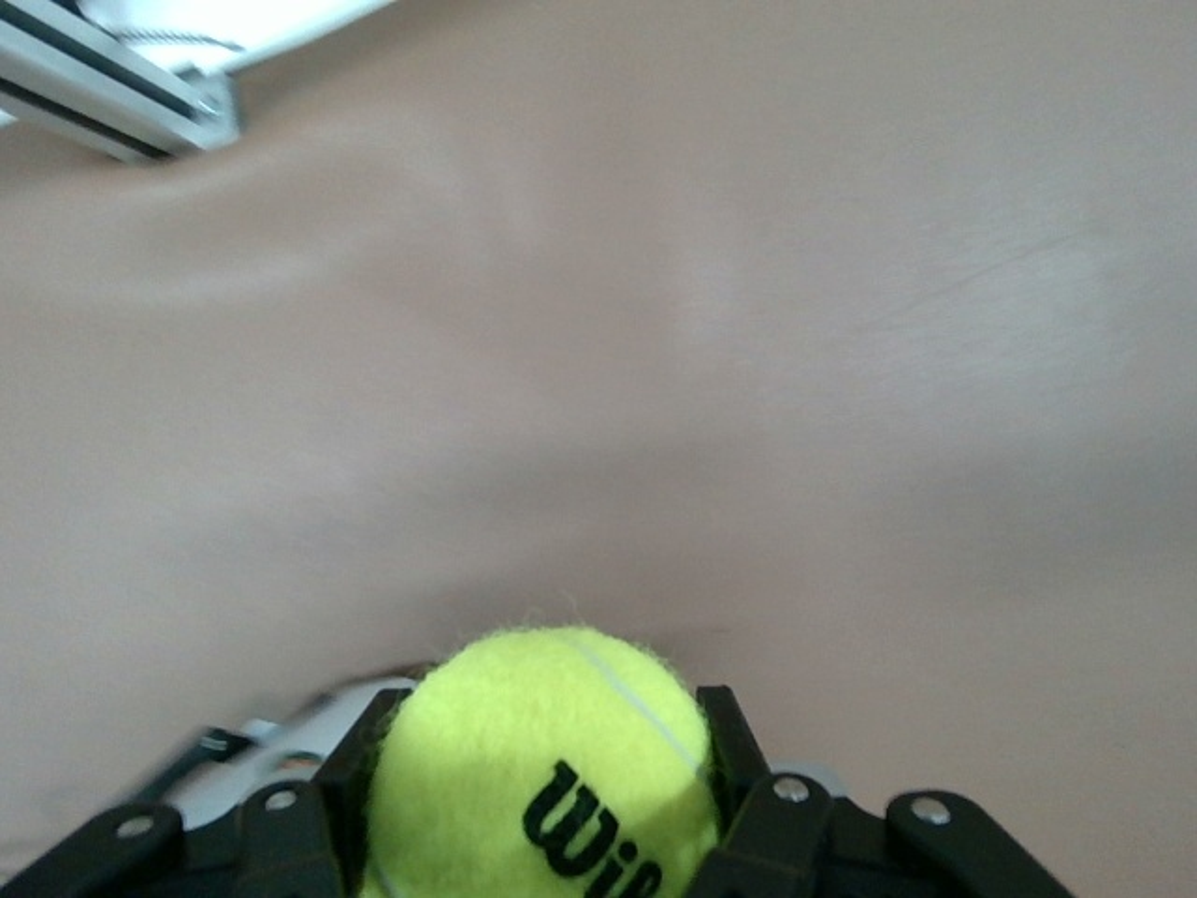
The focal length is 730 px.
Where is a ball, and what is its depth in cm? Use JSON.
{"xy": [547, 758], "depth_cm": 11.0}
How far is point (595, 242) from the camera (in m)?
0.366
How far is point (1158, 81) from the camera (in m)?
0.320
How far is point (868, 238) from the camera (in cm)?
34.4
